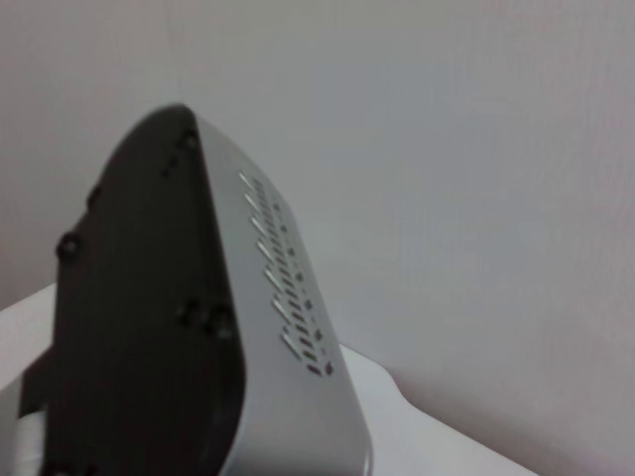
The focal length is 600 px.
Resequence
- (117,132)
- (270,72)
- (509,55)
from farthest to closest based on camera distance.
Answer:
(117,132), (270,72), (509,55)

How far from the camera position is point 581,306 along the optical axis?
404 mm

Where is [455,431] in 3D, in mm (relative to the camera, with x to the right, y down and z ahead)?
(110, 161, 504)

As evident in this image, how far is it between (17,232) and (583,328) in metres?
0.868

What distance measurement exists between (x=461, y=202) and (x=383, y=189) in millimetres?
70

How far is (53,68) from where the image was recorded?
0.706 metres

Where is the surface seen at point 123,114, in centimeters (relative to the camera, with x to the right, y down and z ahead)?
(-22.0, -13.7, 66.2)

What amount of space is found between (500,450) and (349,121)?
305 mm

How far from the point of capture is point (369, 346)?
1.874 feet

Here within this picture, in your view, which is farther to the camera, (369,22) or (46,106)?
(46,106)

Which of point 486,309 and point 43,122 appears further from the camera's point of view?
point 43,122

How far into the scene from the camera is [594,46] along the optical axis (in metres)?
0.343

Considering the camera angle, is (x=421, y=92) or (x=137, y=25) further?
(x=137, y=25)

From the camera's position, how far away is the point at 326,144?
0.499 metres

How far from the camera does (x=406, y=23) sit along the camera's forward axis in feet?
1.353

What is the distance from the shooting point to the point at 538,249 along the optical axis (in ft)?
1.344

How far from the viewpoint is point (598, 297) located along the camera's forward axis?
1.291 ft

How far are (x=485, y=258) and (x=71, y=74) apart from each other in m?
0.516

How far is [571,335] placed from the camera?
419 mm

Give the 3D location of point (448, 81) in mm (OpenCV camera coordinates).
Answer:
(84, -106, 407)

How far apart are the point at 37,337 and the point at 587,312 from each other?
523 mm

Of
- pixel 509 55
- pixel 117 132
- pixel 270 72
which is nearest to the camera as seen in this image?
pixel 509 55

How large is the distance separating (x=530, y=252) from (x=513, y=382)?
0.117 m
